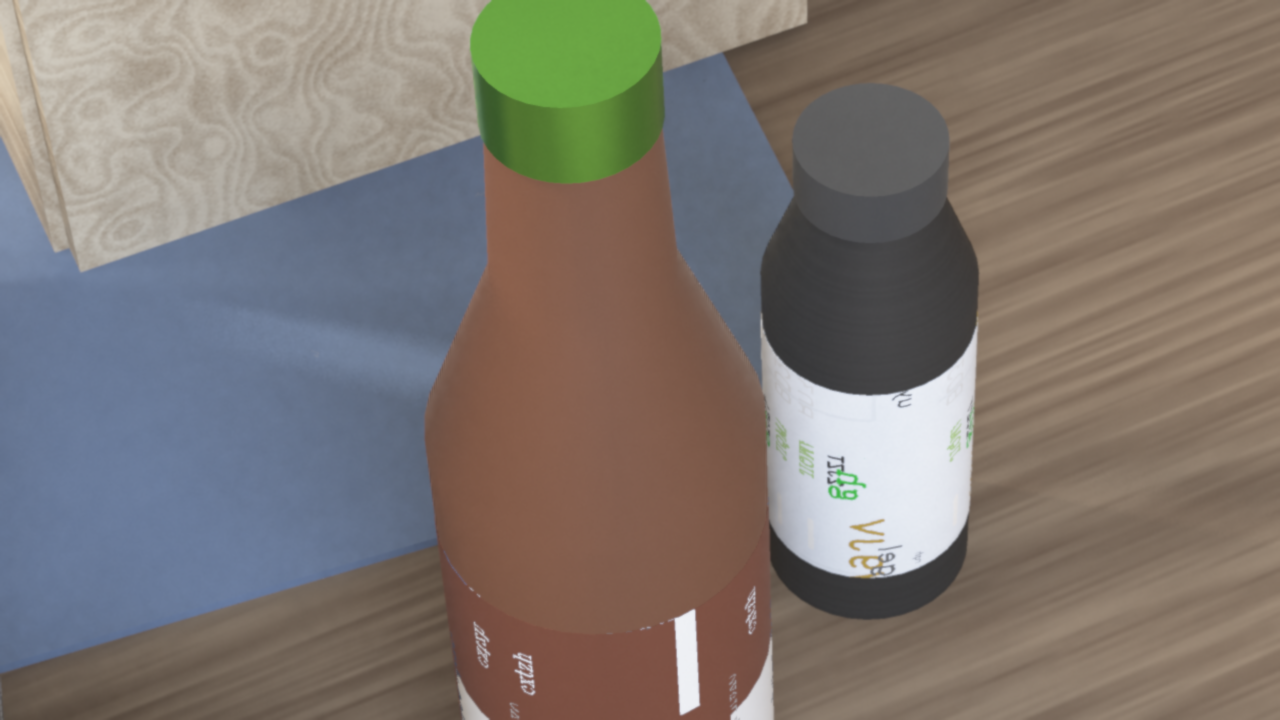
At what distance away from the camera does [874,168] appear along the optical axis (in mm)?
712

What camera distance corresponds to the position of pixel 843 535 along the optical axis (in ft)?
2.548

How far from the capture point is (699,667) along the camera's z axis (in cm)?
67.2

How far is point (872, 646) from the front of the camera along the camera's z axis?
31.23 inches

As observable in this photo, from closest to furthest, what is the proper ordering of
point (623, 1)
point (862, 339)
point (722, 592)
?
point (623, 1) → point (722, 592) → point (862, 339)

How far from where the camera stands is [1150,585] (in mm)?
801

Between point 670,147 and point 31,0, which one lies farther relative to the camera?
point 670,147

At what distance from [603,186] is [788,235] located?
0.473 ft

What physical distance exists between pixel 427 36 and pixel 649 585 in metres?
0.247

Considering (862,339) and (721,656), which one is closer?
(721,656)

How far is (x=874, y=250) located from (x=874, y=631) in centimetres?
10.9

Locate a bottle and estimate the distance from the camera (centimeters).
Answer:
[869, 359], 73.3 centimeters

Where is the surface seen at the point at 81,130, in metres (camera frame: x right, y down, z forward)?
(-0.124, -0.051, 0.837)

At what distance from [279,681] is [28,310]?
0.122m

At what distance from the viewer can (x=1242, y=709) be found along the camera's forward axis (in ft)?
2.556

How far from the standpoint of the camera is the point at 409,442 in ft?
2.727

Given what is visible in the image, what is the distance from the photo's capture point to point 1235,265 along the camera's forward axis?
0.859 m

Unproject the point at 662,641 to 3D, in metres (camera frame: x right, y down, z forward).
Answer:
(0.004, 0.049, 0.661)
